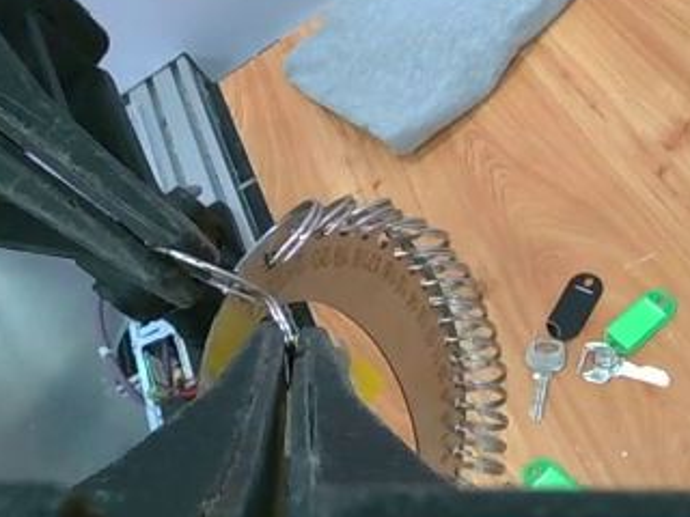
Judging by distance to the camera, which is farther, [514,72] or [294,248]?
[514,72]

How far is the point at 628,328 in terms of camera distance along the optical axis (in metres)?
0.508

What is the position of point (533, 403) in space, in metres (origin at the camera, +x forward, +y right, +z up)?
(0.515, 0.114, -0.088)

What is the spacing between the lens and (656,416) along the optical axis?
0.482 meters

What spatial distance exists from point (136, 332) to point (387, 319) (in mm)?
538

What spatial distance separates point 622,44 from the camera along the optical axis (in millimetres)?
614

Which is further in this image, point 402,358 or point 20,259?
point 20,259

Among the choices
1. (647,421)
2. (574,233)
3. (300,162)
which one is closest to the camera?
(647,421)

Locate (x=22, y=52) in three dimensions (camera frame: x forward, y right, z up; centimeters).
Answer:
(17.3, -6.8, 4.3)

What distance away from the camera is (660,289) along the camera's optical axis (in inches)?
20.29

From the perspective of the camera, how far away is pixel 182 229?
152mm

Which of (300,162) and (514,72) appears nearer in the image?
(514,72)

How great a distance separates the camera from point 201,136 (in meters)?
0.767

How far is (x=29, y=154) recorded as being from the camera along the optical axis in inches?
5.91

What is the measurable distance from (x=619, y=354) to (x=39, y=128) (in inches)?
16.83

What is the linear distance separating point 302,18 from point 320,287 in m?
0.730

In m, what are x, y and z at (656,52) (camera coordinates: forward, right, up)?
(0.598, 0.222, 0.147)

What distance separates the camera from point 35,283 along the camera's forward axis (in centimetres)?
77.4

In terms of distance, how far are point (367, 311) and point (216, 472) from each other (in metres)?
0.099

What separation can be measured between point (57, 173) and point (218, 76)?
2.456ft

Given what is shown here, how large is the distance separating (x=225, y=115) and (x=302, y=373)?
687 mm

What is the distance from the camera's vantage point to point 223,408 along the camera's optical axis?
0.338 ft

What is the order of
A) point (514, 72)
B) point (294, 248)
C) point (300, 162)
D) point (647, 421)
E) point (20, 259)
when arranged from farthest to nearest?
point (20, 259) > point (300, 162) > point (514, 72) > point (647, 421) > point (294, 248)
